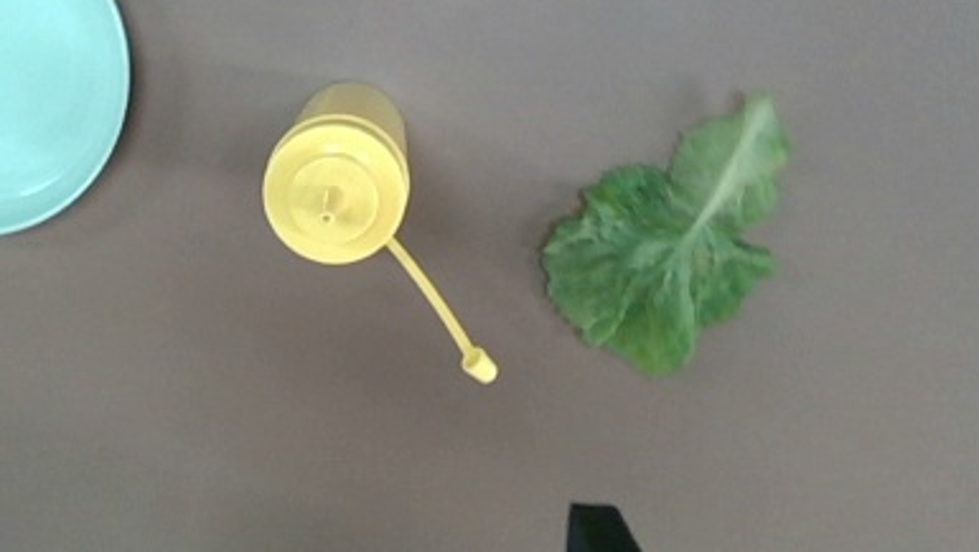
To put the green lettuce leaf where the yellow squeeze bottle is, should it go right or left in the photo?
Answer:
left
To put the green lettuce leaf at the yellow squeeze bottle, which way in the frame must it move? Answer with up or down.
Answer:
up
